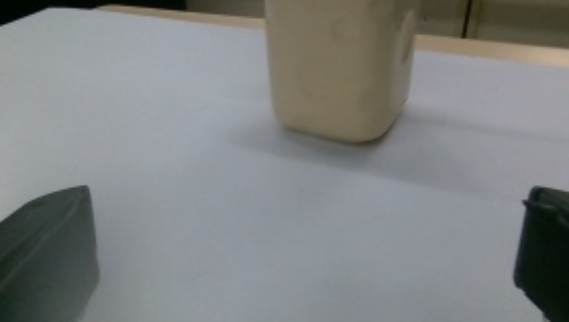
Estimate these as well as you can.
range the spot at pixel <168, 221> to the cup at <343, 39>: 5.6 inches
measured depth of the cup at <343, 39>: 9.9 inches
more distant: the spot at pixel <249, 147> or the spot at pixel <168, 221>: The spot at pixel <249, 147>
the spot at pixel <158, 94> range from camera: 15.0 inches
